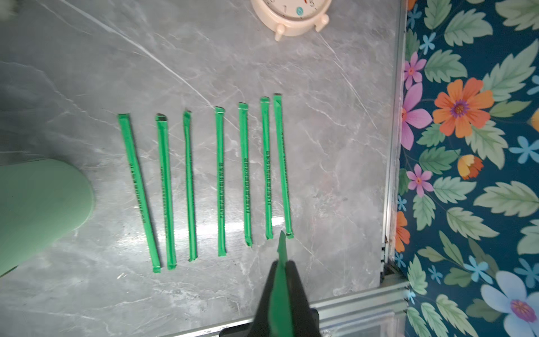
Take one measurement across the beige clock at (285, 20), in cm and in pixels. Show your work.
True size ≈ 9.7 cm
Opposite edges: (261, 20), (328, 20)
Size in the image = 328 - 261 = 67 px
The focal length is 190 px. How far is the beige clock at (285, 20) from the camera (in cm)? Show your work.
Distance from the camera = focal length × true size / size in the image = 190 × 9.7 / 67 = 27.5 cm
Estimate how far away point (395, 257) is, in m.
0.46
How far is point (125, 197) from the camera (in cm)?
28.9
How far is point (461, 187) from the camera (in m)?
0.32
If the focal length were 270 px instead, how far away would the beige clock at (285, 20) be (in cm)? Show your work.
Distance from the camera = focal length × true size / size in the image = 270 × 9.7 / 67 = 39.1 cm
